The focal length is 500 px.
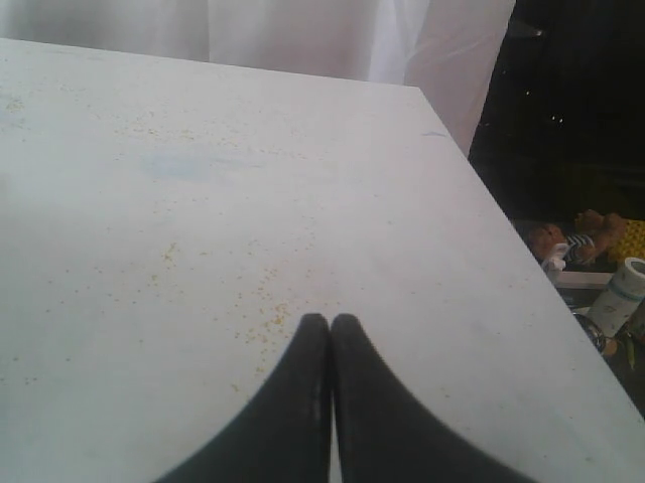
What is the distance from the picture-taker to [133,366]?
11.49 inches

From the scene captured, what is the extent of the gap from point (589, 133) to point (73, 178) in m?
2.750

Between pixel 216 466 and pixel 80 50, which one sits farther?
pixel 80 50

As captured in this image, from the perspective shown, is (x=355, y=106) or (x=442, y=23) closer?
(x=355, y=106)

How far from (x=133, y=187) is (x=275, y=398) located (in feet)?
1.277

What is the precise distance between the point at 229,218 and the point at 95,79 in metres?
0.304

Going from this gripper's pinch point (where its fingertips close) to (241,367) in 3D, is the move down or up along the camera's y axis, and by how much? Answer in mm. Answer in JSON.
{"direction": "down", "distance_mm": 55}

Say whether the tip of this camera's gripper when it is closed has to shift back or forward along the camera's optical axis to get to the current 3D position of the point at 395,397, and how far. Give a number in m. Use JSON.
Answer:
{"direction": "back", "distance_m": 0.040}

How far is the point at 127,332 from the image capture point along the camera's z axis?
0.311 m

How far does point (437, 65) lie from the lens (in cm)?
80.4

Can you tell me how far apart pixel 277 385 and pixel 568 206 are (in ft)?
7.289

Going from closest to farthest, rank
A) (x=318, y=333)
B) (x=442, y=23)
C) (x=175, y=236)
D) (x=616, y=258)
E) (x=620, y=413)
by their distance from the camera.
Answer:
1. (x=318, y=333)
2. (x=620, y=413)
3. (x=175, y=236)
4. (x=442, y=23)
5. (x=616, y=258)

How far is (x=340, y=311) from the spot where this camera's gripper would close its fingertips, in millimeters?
236

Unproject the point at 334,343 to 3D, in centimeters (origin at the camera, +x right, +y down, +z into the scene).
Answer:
(0.3, 2.5, 9.9)

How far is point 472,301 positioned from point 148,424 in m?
0.242

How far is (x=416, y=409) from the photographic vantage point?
77 mm

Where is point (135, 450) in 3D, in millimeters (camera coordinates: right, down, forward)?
(-94, 116, 254)

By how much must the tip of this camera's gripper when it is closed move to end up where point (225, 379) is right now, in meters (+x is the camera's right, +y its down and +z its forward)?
(-0.058, 0.060, 0.174)

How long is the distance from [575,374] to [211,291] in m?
0.255

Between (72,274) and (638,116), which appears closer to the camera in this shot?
(72,274)

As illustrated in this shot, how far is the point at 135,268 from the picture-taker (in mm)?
356

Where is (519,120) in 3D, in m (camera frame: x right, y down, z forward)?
(1.068, -0.546, 2.694)

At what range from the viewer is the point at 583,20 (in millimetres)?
2604

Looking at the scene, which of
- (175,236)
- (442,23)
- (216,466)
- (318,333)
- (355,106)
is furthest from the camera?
(442,23)

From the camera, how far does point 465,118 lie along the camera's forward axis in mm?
857

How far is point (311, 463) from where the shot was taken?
2.46 inches

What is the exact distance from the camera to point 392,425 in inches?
2.83
